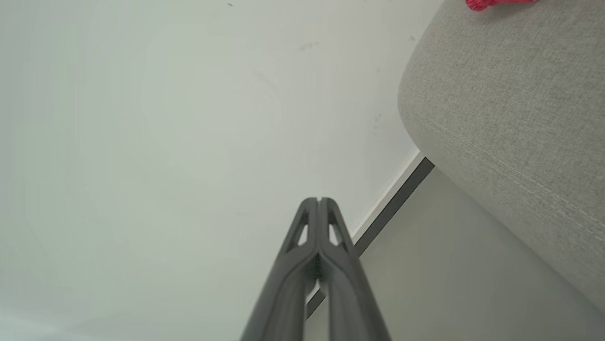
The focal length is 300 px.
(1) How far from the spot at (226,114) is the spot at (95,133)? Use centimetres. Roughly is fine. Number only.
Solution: 28
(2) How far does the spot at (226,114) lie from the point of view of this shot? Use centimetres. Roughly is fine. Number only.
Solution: 66
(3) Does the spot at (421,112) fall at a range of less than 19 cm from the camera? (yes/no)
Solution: No
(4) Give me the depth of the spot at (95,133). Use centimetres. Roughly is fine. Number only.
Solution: 66
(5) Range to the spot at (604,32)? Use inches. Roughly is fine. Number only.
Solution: 6
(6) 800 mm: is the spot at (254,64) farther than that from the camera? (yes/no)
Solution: No
